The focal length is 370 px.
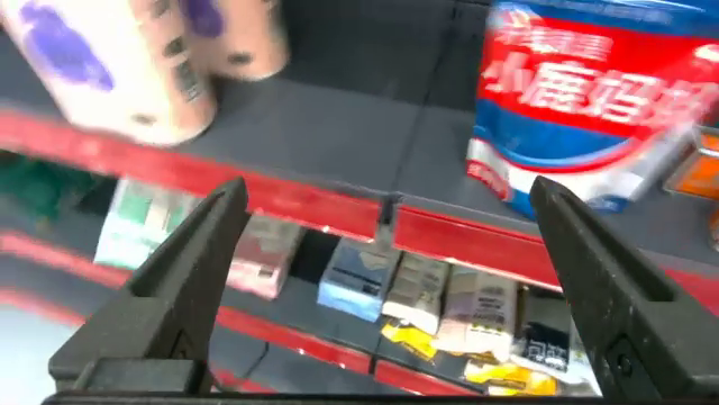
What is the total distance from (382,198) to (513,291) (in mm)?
404

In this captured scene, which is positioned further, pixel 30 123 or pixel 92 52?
pixel 30 123

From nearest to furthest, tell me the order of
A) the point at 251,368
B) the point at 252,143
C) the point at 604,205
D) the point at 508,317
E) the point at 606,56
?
1. the point at 606,56
2. the point at 604,205
3. the point at 252,143
4. the point at 508,317
5. the point at 251,368

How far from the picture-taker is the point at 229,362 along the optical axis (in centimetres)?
96.1

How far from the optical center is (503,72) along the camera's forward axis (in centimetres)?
23.7

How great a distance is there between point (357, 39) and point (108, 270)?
668mm

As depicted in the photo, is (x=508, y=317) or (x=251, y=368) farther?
(x=251, y=368)

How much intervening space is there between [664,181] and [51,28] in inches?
19.54

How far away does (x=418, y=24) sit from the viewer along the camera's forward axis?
46.3 cm

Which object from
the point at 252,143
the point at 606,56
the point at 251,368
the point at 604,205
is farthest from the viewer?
the point at 251,368

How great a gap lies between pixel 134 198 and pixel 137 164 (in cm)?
43.0

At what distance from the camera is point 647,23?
19.6cm

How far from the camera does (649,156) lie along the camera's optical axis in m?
0.24

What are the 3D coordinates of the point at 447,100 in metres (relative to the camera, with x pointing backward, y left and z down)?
(-0.383, -0.094, -0.104)

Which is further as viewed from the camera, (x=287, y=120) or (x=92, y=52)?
(x=287, y=120)

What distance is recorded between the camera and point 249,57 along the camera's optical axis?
39.9cm

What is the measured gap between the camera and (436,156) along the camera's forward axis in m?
0.33

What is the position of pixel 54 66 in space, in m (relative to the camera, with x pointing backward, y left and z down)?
(-0.315, 0.257, -0.115)

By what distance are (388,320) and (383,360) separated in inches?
2.57

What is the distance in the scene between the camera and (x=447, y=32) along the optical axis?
459mm

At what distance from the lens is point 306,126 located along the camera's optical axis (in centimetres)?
36.0

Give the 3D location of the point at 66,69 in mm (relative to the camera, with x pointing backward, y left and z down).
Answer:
(-309, 242, -111)

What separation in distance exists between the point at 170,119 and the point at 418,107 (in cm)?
23.3
